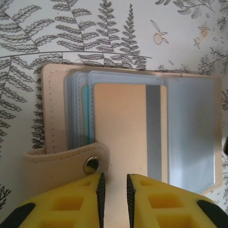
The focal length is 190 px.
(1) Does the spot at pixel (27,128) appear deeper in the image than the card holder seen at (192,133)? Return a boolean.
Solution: false
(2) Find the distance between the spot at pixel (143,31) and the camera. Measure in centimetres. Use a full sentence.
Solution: The estimated depth of the spot at pixel (143,31) from the camera is 12.8 cm.
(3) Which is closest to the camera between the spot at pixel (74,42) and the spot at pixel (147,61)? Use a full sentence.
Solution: Out of the spot at pixel (74,42) and the spot at pixel (147,61), closest to the camera is the spot at pixel (74,42).
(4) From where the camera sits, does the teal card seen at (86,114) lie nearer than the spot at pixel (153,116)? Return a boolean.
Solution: true
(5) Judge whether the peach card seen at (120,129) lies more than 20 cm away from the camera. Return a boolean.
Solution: false
